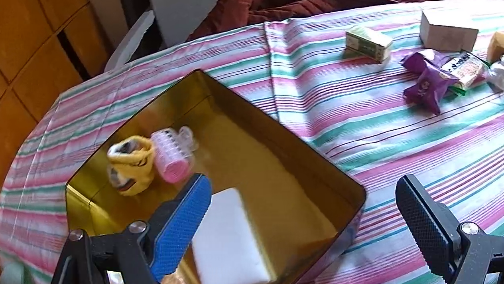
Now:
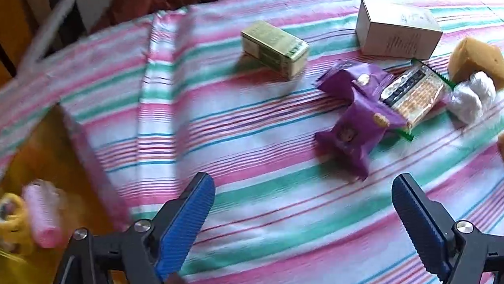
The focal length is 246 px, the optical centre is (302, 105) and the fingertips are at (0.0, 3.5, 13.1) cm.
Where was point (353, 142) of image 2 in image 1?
[429, 90]
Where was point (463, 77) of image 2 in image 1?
[496, 58]
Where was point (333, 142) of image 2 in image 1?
[416, 92]
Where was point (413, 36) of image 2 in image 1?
[460, 34]
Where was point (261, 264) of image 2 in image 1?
[379, 164]
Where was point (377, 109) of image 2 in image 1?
[441, 71]
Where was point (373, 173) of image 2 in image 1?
[443, 113]
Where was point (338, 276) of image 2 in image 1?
[430, 172]
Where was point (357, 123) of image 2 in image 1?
[430, 78]
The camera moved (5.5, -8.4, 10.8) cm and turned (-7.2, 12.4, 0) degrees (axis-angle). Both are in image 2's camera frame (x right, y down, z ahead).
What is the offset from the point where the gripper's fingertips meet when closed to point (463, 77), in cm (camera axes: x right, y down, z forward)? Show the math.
In image 1: (496, 58)
Lens distortion: too large to triangulate
Estimated depth ≈ 25.1 cm
Right of the camera ≈ 19.7 cm
Down from the camera ≈ -3.5 cm
From the fingertips = (right, down, depth) − fingertips = (19.7, -3.5, 25.1) − (0.0, 3.5, 13.1) = (19.7, -7.0, 12.0) cm
Between the fingers? no
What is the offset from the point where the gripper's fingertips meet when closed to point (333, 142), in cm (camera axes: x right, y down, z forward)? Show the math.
In image 1: (416, 92)
Lens distortion: small
Without the rotation = (416, 92) rotated by (7.2, -12.4, 0) degrees = (357, 63)
Disparity in y = 63 − 142 = -79 px
Pixels from centre = 63 − 105 = -42 px
Depth = (focal length × move down − pixels from centre × move ahead) ÷ disparity = (246 × (-8.4) − (-42) × 10.8) ÷ (-79) = (-2066.4 − (-453.6)) ÷ (-79) = -1612.8 ÷ (-79) = 20.4 cm
Right of the camera = (x − centre x) × depth ÷ focal length = (333 − 302) × 20.4 ÷ 246 = 2.6 cm
Down from the camera = (y − centre y) × depth ÷ focal length = (142 − 105) × 20.4 ÷ 246 = 3.1 cm
From the fingertips = (right, down, depth) − fingertips = (2.6, 3.1, 20.4) − (0.0, 3.5, 13.1) = (2.6, -0.4, 7.3) cm
Between the fingers? no
